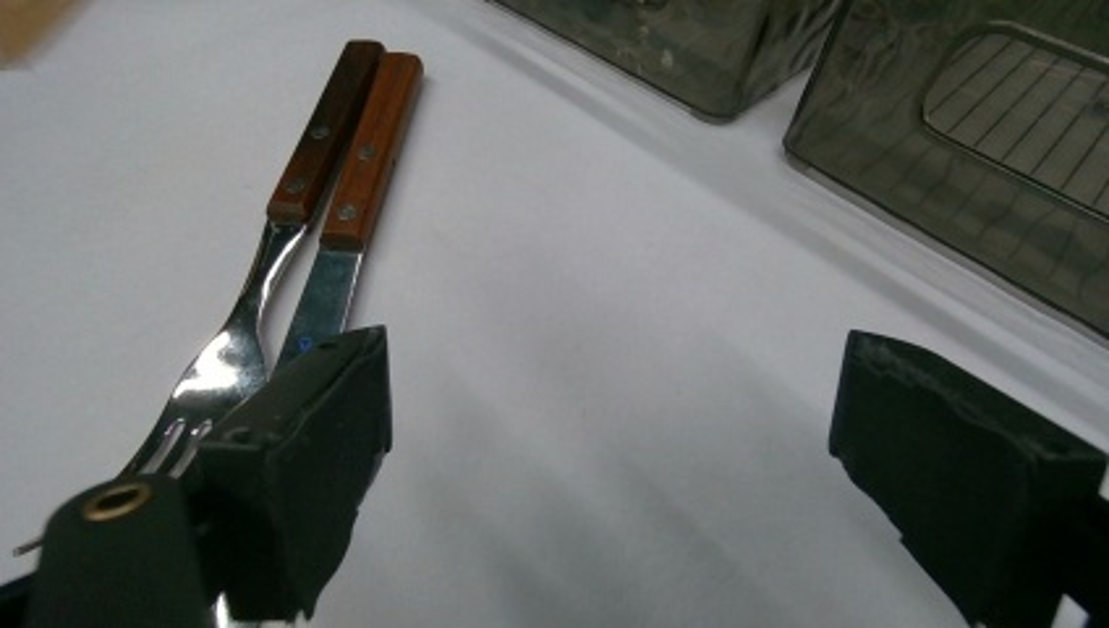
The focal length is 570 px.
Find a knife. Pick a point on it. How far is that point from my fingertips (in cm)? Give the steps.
Where the fingertips would meet: pixel (599, 347), depth ≈ 11.2 cm
Knife: pixel (320, 312), depth ≈ 15.2 cm
Ahead = object depth - fingertip depth = 15.2 - 11.2 = 4.0 cm
Right of the fingertips ≈ -7.1 cm
Down from the fingertips ≈ -0.7 cm
Distance = sqrt(ahead^2 + right^2 + down^2) = sqrt(4.0^2 + (-7.1)^2 + (-0.7)^2) = 8.2 cm
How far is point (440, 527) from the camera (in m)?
0.124
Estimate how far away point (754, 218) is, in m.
0.185
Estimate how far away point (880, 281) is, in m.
0.171
